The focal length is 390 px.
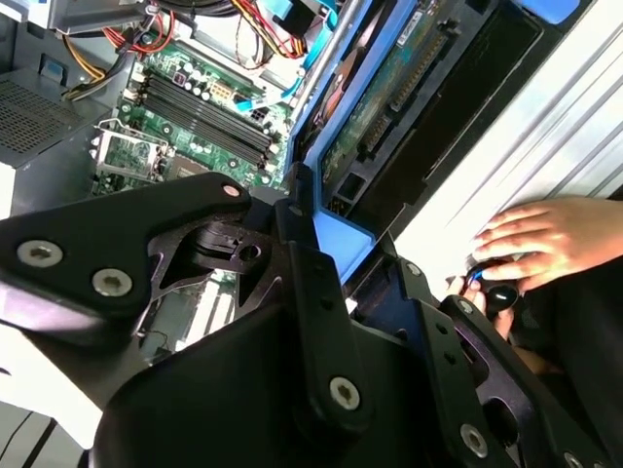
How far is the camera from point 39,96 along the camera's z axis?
35.3 cm

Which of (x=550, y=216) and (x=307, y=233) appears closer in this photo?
(x=307, y=233)

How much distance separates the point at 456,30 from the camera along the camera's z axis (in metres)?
0.107

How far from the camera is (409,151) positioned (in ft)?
0.404

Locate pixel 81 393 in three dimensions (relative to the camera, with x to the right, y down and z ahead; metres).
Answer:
(-0.037, 0.026, 0.061)

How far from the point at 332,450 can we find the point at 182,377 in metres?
0.027

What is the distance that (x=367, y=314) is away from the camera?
0.126m

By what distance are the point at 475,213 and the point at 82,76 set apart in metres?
0.450

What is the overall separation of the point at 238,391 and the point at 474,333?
0.075 metres

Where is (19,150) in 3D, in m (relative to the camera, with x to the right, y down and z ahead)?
(-0.218, -0.061, 0.286)

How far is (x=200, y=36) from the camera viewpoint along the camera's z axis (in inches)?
14.06

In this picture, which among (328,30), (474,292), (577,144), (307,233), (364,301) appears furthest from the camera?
(474,292)

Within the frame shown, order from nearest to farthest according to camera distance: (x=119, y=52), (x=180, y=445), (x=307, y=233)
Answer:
(x=180, y=445) → (x=307, y=233) → (x=119, y=52)

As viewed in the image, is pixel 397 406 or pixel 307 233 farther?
pixel 307 233

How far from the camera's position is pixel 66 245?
0.068 meters

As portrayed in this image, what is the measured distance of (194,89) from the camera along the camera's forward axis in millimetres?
363

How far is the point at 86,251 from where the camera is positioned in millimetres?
69

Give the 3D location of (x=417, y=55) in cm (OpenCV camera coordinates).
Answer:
(3.2, -5.3, 11.4)

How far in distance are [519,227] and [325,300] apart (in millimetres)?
421

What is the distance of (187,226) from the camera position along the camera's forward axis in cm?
9.1

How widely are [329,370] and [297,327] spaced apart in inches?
0.45

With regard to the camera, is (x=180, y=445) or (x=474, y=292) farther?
(x=474, y=292)
